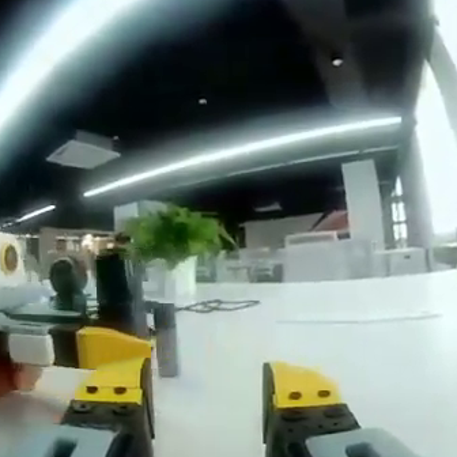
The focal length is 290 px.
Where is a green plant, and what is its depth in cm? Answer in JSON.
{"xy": [170, 235], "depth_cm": 91.9}
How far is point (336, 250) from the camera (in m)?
1.357
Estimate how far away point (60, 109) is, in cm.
279.9
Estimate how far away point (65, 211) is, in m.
4.909
